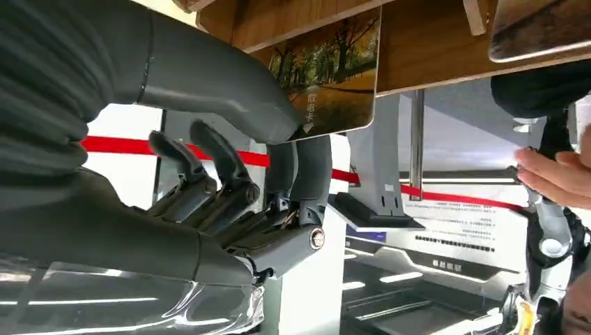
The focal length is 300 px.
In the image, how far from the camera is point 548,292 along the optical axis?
1.38 meters

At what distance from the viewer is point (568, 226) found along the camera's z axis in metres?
1.35

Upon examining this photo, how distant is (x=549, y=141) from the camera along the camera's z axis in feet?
5.05

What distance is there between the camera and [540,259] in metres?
1.45

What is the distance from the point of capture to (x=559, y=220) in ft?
4.46

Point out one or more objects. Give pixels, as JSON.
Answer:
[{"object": "card", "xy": [329, 74]}]
